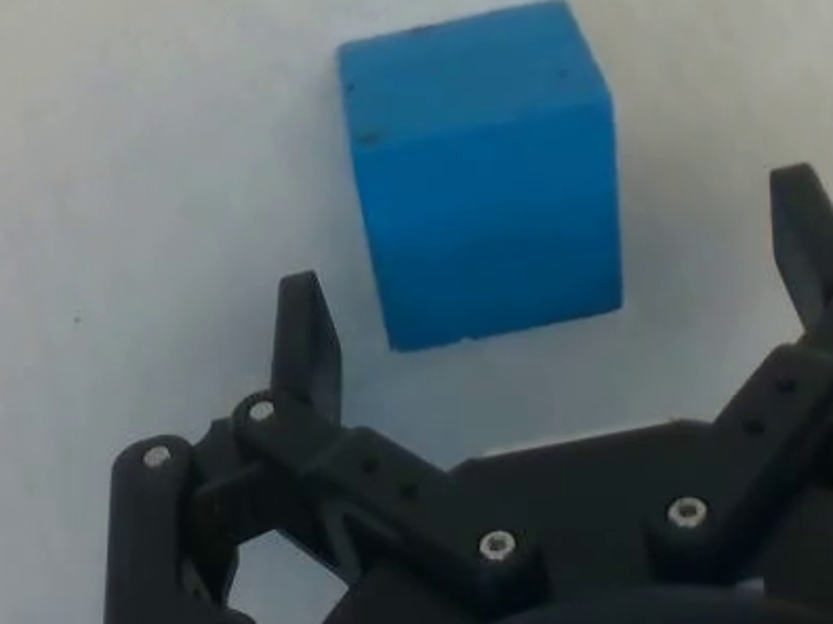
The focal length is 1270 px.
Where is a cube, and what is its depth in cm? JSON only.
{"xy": [480, 173], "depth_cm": 22.8}
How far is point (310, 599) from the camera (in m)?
0.364
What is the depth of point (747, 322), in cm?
31.7
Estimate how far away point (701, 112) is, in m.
0.281
